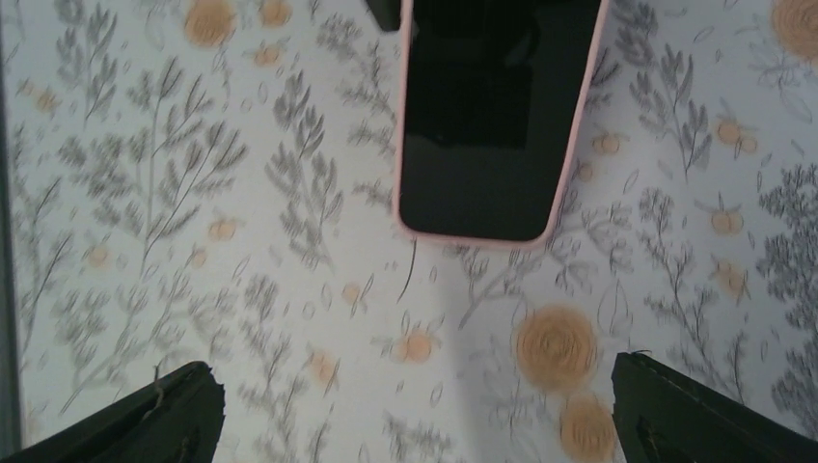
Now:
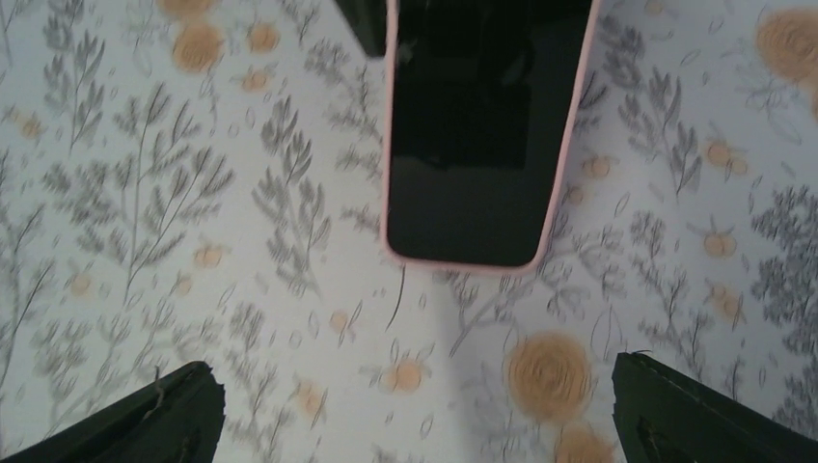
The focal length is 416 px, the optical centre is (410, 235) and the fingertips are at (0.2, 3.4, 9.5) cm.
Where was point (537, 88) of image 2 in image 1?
[540, 69]
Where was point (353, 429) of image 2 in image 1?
[365, 397]
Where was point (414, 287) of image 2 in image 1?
[425, 261]
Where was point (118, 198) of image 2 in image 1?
[133, 171]
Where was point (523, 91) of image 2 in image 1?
[525, 72]
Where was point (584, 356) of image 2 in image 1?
[590, 329]
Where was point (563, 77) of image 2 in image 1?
[569, 58]
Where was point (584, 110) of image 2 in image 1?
[595, 87]
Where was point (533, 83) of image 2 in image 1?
[536, 64]
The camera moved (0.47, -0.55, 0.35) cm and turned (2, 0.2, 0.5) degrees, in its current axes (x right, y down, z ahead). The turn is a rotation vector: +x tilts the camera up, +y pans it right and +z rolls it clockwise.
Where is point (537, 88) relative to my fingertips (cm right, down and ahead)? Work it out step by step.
Match in image 1: (540, 69)
Lens distortion: small
Without the rotation = (540, 69) rotated by (-2, -0.2, -0.5) degrees = (535, 85)
Shift in y = 85 − 88 = -3 px, too small to triangulate
Depth ≈ 15.9 cm
Right of the camera = (x − centre x) × depth ÷ focal length = (537 − 410) × 15.9 ÷ 416 = 4.9 cm
Down from the camera = (y − centre y) × depth ÷ focal length = (88 − 235) × 15.9 ÷ 416 = -5.6 cm
From the fingertips = (right, down, depth) − fingertips = (4.9, -5.6, 15.9) − (0.2, 3.4, 9.5) = (4.7, -9.0, 6.4) cm
Between the fingers? no
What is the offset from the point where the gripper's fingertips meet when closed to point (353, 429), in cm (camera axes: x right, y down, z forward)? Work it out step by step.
Match in image 1: (365, 397)
Lens distortion: small
Without the rotation = (365, 397) rotated by (-2, -0.2, -0.5) degrees = (364, 414)
Shift in y = 414 − 429 = -15 px
Pixels from centre = 414 − 235 = 179 px
Depth = (focal length × move down − pixels from centre × move ahead) ÷ shift = (416 × (-0.55) − 179 × 0.35) ÷ (-15) = (-228.8 − 62.65) ÷ (-15) = -291.45 ÷ (-15) = 19.4 cm
Right of the camera = (x − centre x) × depth ÷ focal length = (353 − 410) × 19.4 ÷ 416 = -2.7 cm
Down from the camera = (y − centre y) × depth ÷ focal length = (429 − 235) × 19.4 ÷ 416 = 9.0 cm
From the fingertips = (right, down, depth) − fingertips = (-2.7, 9.0, 19.4) − (0.2, 3.4, 9.5) = (-2.9, 5.6, 9.9) cm
Between the fingers? no
